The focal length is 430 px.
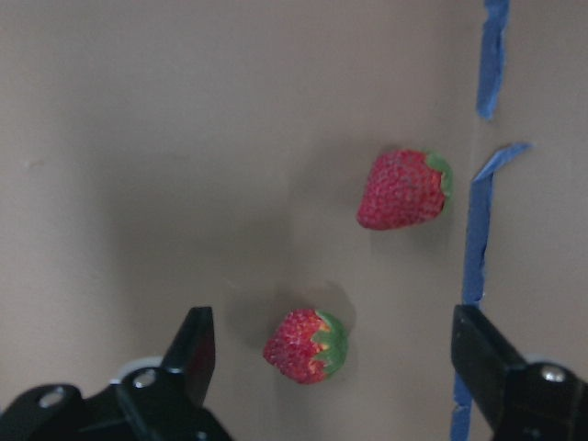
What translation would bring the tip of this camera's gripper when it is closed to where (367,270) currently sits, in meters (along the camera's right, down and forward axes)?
(0.018, -0.015, 0.037)

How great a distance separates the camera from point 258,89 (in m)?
0.173

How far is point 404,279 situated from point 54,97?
0.168 metres

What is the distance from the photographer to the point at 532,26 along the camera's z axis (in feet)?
0.548

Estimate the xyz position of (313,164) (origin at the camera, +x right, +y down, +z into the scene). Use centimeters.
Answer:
(0.5, -2.3, 18.2)

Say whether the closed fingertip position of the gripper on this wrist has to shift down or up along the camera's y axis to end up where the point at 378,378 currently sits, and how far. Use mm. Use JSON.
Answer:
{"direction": "down", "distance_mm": 41}

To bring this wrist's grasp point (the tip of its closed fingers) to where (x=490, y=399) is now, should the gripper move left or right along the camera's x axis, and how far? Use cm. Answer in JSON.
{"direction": "right", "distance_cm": 4.0}

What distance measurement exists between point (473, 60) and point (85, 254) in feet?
0.606

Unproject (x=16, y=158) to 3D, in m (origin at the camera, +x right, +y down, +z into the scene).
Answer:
(-0.120, -0.025, 0.180)

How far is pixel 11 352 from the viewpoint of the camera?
8.14 inches

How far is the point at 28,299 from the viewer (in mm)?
199

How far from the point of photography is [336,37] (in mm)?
168

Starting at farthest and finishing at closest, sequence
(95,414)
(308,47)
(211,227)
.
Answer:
(211,227) → (308,47) → (95,414)

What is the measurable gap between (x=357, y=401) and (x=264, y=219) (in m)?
0.106

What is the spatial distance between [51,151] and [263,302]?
112 mm

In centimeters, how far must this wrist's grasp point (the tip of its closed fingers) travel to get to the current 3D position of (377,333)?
5.5

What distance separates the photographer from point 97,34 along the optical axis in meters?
0.166

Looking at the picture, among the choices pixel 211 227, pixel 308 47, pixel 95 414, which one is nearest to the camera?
pixel 95 414

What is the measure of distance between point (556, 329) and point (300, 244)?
0.130 m

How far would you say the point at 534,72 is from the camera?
172 mm

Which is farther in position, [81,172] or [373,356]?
[373,356]

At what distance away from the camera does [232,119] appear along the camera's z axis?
0.176 meters

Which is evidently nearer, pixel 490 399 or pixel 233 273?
pixel 490 399

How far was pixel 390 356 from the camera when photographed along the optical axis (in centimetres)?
20.9

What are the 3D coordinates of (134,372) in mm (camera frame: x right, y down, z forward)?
(-81, 75, 209)

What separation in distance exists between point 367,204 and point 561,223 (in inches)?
3.76
